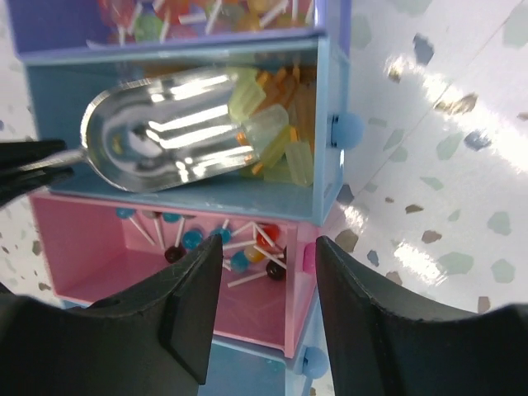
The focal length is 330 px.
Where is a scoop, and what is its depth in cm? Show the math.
Position in the image: (163, 132)
Opposite edges: (139, 81), (160, 189)
Span in pixels = sqrt((160 - 139)**2 + (189 - 81)**2) = 110 px
True span ~ 5.8 cm
Distance from the camera = focal length * true span / span in pixels = 330 * 5.8 / 110 = 17.4 cm
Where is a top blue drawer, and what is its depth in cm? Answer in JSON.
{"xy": [64, 29], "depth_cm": 18.3}
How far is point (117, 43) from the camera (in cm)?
21.3
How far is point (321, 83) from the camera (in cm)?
11.9
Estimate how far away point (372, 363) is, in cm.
6.5
